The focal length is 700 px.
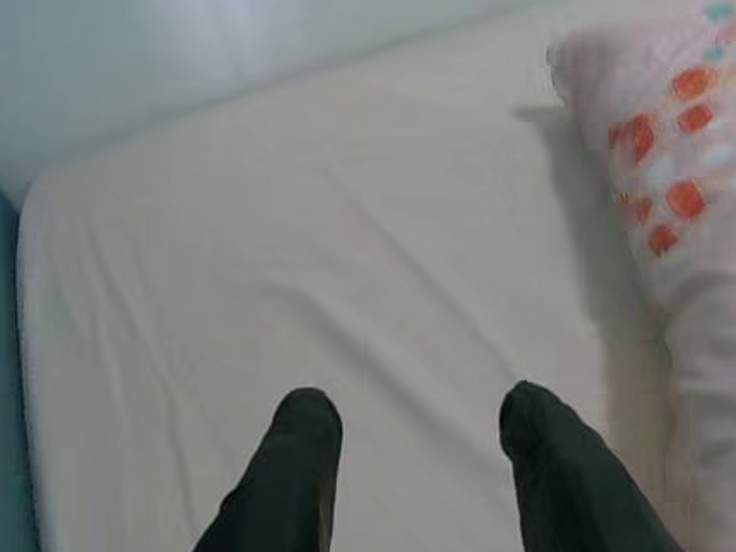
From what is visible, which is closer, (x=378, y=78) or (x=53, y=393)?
(x=53, y=393)

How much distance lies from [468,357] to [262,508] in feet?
1.61

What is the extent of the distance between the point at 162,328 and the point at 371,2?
1.772 ft

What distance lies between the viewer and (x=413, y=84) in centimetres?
88.6

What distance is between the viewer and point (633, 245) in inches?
20.97

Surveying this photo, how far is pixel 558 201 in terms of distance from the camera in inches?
26.32

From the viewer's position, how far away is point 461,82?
870 mm

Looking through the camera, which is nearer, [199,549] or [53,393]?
[199,549]

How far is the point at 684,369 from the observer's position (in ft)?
1.37

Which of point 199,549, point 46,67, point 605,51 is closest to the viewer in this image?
point 199,549

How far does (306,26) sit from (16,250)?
0.46 m

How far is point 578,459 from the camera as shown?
0.265ft

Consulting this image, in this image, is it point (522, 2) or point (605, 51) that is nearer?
point (605, 51)

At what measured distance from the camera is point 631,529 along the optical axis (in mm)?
70

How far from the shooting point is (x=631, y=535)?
6.9cm

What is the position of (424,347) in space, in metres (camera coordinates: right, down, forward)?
(0.047, 0.059, 0.569)

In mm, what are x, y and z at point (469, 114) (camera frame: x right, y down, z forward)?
(119, -188, 814)

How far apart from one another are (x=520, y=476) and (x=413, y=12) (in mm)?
947

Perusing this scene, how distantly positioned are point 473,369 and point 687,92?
0.27m

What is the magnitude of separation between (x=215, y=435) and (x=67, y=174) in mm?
488

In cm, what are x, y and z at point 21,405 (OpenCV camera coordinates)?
(-30.4, 11.3, 59.5)

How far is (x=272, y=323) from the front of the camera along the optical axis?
2.040 ft

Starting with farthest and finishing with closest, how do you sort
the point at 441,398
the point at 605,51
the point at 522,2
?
the point at 522,2
the point at 605,51
the point at 441,398
